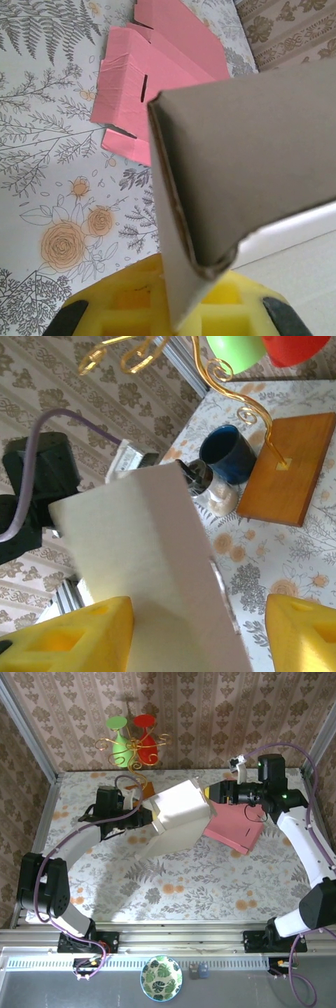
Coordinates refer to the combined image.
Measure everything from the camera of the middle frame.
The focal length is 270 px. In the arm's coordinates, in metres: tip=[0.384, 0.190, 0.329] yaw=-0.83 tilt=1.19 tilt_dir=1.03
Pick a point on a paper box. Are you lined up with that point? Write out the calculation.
Paper box: pixel (145, 546)
Spot straight below the gripper: (199, 607)
Gap right in the picture: about -0.004 m
Gap up in the picture: about 0.015 m
Picture right, in the arm's axes = (cos(yaw), sin(yaw)) = (cos(-0.83), sin(-0.83)) = (0.675, -0.738)
Picture up, in the arm's axes = (-sin(yaw), cos(yaw)) = (0.738, 0.675)
Move = gap right * picture right + gap up * picture up = -0.004 * (0.675, -0.738) + 0.015 * (0.738, 0.675) = (0.008, 0.013) m
Goal = tip + move = (0.384, 0.190) + (0.008, 0.013) = (0.392, 0.203) m
Distance to move = sqrt(0.008^2 + 0.013^2) = 0.015 m
Lined up (within 0.02 m)? 0.015 < 0.02, so yes
